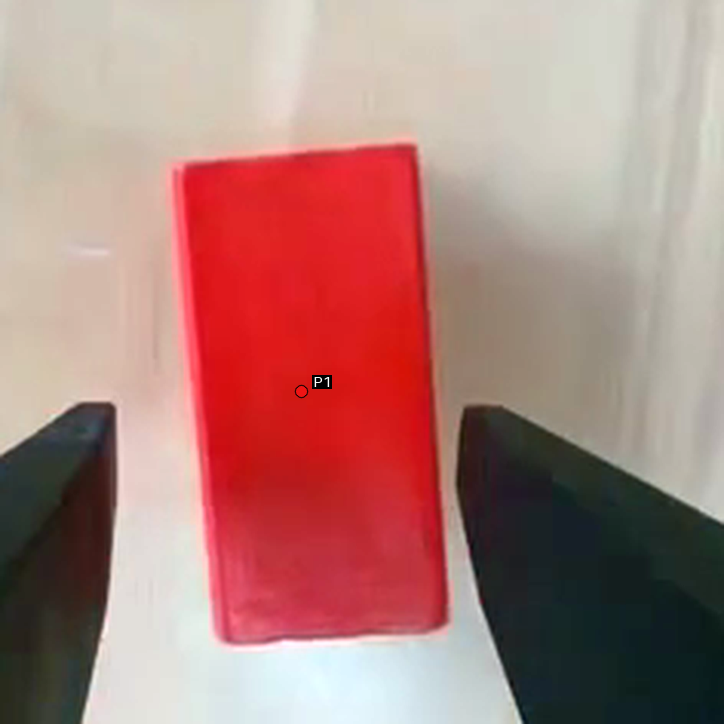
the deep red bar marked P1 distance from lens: 12 cm
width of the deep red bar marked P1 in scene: 3 cm
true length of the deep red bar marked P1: 6 cm
